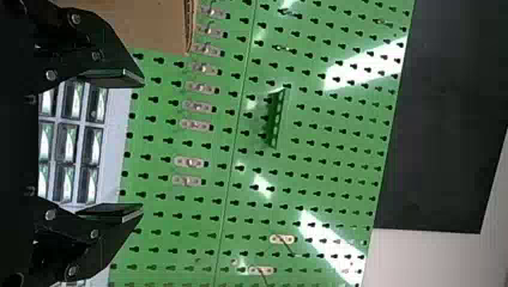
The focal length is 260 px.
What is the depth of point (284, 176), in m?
0.791
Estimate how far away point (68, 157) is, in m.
0.511
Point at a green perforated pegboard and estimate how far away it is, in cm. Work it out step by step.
Position in the image: (291, 148)
Edges: (130, 129), (384, 156)
Apparent size = √((384 - 130)² + (156 - 129)²) = 255 px
Actual size ≈ 79.4 cm
Distance from the camera = focal length × actual size / apparent size = 260 × 79.4 / 255 = 81.0 cm
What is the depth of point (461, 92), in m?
1.092
